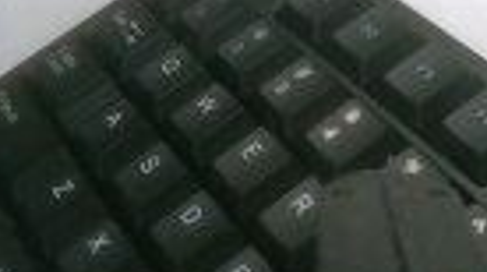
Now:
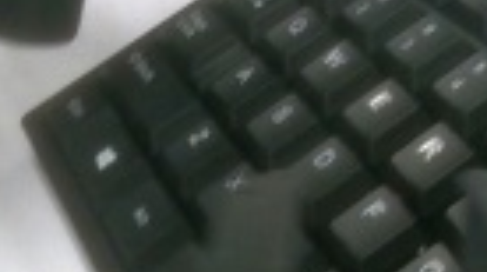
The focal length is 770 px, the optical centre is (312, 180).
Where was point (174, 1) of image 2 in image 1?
[43, 34]
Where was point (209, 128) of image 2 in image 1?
[75, 179]
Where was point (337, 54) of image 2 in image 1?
[208, 99]
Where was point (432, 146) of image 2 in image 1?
[303, 201]
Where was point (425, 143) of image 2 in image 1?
[296, 197]
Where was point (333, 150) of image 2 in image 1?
[200, 205]
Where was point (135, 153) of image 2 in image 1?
out of view
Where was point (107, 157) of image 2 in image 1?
out of view
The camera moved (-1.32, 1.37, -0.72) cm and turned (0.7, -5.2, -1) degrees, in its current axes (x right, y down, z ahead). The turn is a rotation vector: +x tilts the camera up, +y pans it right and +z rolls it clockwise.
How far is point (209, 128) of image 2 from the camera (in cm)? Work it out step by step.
Same point in image 1: (75, 179)
Lens distortion: small
Without the rotation = (75, 179) rotated by (-0.7, 5.2, 1) degrees = (150, 185)
Disparity in x = 150 - 209 = -59 px
Pixels from centre = 150 - 312 = -162 px
Depth = (focal length × move right - pixels from centre × move ahead) / disparity = (770 × (-1.32) - (-162) × (-0.72)) / (-59) = (-1016.4 - 116.64) / (-59) = -1133.04 / (-59) = 19.2 cm
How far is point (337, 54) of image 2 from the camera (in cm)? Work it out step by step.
Same point in image 1: (208, 99)
Lens distortion: small
Without the rotation = (208, 99) rotated by (-0.7, 5.2, 1) degrees = (280, 108)
Disparity in x = 280 - 337 = -57 px
Pixels from centre = 280 - 312 = -32 px
Depth = (focal length × move right - pixels from centre × move ahead) / disparity = (770 × (-1.32) - (-32) × (-0.72)) / (-57) = (-1016.4 - 23.04) / (-57) = -1039.44 / (-57) = 18.2 cm
